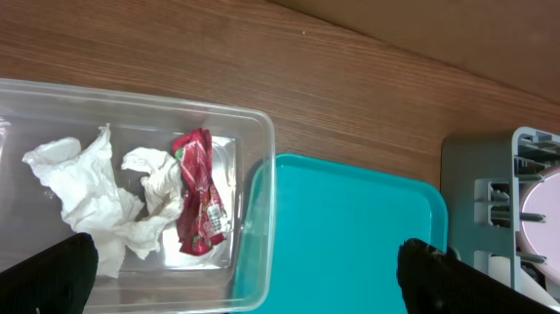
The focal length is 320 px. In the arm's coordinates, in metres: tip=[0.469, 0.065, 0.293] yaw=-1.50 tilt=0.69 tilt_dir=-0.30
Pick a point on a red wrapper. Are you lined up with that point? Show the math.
Red wrapper: at (201, 220)
Where the gripper would land if lowered straight down: (179, 210)
Error right in the image ≈ 0.023 m
Error up in the image ≈ -0.011 m
Image right, in the arm's axes = (cos(yaw), sin(yaw)) = (cos(-1.50), sin(-1.50)) = (0.071, -0.997)
Image up, in the arm's axes = (-sin(yaw), cos(yaw)) = (0.997, 0.071)
Move = error right × image right + error up × image up = 0.023 × (0.071, -0.997) + (-0.011) × (0.997, 0.071) = (-0.009, -0.024) m
Target = tip + move = (0.469, 0.065) + (-0.009, -0.024) = (0.460, 0.041) m
Distance to move = √((-0.009)² + (-0.024)²) = 0.026 m
Lined up (within 0.02 m)? 0.026 ≥ 0.02, so no
